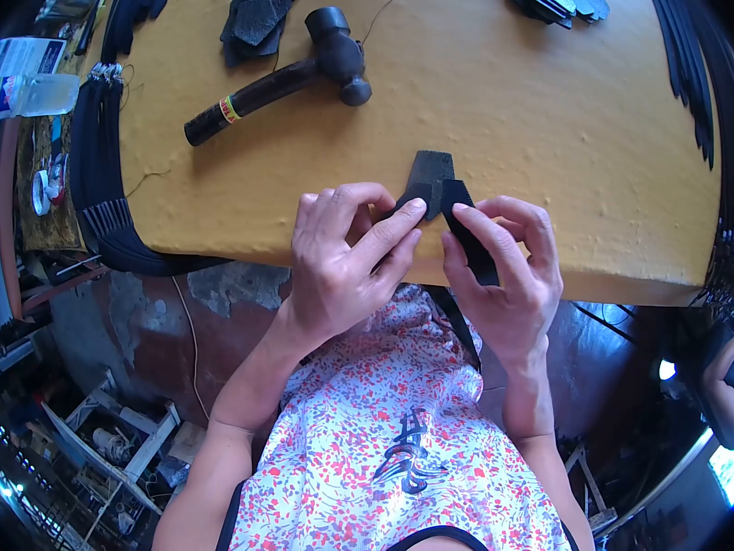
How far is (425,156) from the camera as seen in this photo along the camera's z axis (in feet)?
0.66

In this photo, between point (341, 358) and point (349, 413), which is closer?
point (349, 413)

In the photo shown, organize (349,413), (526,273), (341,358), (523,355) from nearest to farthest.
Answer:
(526,273), (523,355), (349,413), (341,358)

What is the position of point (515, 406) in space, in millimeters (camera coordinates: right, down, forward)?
(181, 159, 282)

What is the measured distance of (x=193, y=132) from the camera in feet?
0.60

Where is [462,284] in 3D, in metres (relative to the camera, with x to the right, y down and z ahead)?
(0.072, 0.007, 0.204)

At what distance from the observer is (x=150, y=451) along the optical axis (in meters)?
1.16

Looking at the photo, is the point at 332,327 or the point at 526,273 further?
the point at 332,327

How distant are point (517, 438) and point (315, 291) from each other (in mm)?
356

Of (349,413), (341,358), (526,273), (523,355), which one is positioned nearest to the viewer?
(526,273)

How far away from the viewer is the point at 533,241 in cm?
16.3

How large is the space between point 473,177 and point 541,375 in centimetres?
20.7

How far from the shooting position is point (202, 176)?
21.8 centimetres

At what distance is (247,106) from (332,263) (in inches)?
5.74

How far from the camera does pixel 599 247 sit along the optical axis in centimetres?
21.7

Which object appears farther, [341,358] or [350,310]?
[341,358]

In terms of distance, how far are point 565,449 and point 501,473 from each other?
2.04 metres

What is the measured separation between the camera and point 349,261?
7.15 inches

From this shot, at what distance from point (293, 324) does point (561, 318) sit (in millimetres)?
1374

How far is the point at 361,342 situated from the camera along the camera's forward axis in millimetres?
391

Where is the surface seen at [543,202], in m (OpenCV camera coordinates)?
(0.155, -0.064, 0.208)

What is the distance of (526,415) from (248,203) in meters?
0.39

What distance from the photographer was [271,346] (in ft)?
0.83
